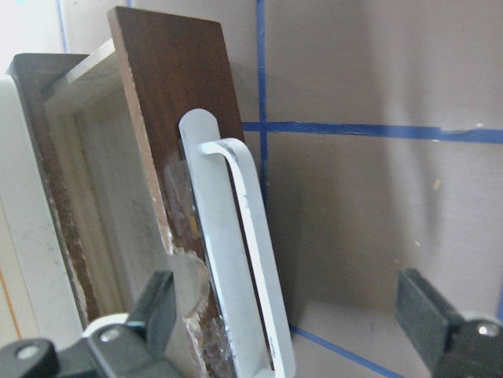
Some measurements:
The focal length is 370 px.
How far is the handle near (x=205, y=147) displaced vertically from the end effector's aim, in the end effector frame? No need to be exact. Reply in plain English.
In the gripper's frame, the handle near (x=205, y=147) sits relative to its pointing line, up or down, at 5cm up.
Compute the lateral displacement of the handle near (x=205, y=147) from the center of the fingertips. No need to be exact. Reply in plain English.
The lateral shift required before the jaws line up with the handle near (x=205, y=147) is 4cm to the left.
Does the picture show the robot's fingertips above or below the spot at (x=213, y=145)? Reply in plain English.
In the picture, the robot's fingertips are below the spot at (x=213, y=145).
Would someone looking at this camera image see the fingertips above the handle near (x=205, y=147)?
No.
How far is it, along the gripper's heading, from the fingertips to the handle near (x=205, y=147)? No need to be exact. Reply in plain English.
Projected onto the approach axis, the distance from the fingertips to the handle near (x=205, y=147) comes to 7cm.
